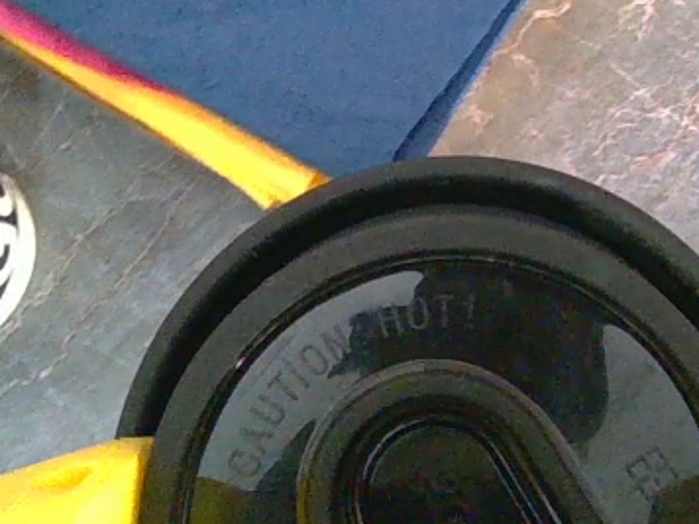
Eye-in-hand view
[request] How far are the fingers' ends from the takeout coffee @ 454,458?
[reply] About 1.2 centimetres from the takeout coffee @ 454,458.
